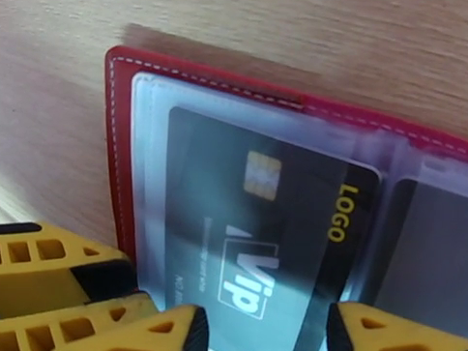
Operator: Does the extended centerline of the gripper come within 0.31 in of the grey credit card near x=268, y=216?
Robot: No
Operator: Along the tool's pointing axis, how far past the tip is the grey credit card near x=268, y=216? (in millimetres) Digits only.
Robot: 19
